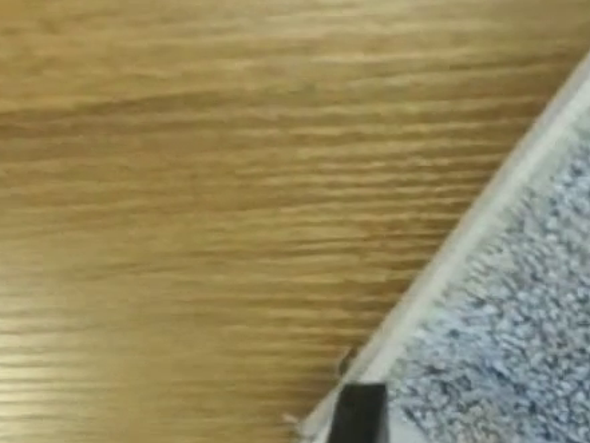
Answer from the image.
Hey, which is nearer the camera, the point at (452, 147) or the point at (40, 424)? Tell me briefly.
The point at (452, 147) is nearer the lens.
How far into the scene is the point at (546, 242), counting from the camera? Tell me briefly.
The depth is 208 mm.
Say the depth of the point at (195, 307). Tell me briefly.
Roughly 244 mm.
